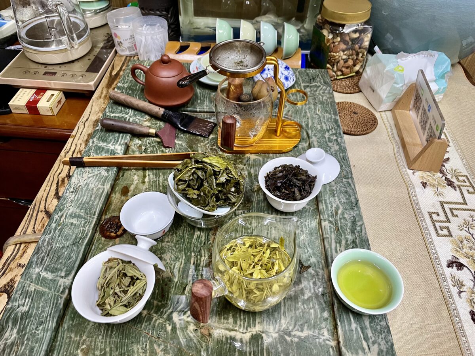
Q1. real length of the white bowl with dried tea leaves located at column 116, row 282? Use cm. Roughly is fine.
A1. Around 11 cm.

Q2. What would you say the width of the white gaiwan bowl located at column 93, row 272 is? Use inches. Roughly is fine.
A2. Around 3 in.

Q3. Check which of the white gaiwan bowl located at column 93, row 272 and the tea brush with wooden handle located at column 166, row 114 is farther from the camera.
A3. The tea brush with wooden handle.

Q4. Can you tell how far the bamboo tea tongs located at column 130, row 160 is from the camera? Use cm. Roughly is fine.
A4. Around 62 cm.

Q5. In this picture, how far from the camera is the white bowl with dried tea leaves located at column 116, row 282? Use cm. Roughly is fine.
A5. Around 47 cm.

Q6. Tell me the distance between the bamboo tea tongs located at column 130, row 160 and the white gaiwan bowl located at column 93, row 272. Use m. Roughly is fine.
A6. Around 0.18 m.

